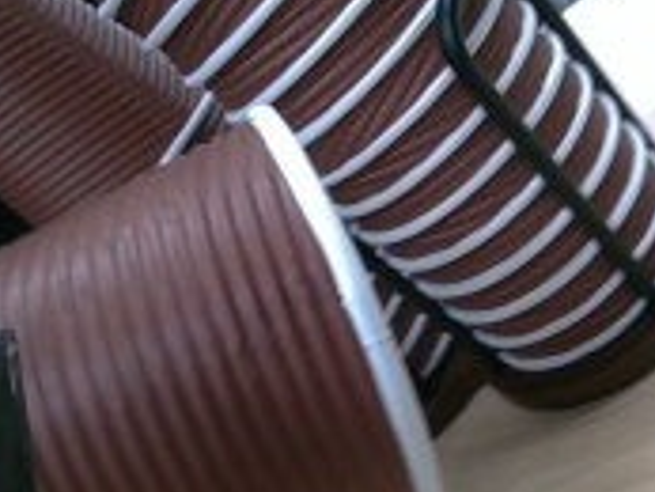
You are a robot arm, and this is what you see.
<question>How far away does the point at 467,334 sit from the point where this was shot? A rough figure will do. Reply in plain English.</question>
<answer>It's roughly 11 inches from the lens.</answer>
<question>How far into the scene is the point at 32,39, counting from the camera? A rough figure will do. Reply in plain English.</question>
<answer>Looks like 11 inches.</answer>
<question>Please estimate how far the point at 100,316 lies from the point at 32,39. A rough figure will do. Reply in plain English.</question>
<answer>Somewhere around 7 inches.</answer>
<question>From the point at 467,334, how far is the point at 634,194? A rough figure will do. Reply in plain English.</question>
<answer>Somewhere around 3 inches.</answer>
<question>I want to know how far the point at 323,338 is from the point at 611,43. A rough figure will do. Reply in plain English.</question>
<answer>14 inches</answer>
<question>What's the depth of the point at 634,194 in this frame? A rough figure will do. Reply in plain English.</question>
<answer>It's roughly 9 inches from the lens.</answer>
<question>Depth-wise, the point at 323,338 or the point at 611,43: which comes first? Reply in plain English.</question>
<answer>The closer one is the point at 323,338.</answer>
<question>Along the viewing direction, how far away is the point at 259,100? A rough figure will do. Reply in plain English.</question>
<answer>Estimated at 9 inches.</answer>
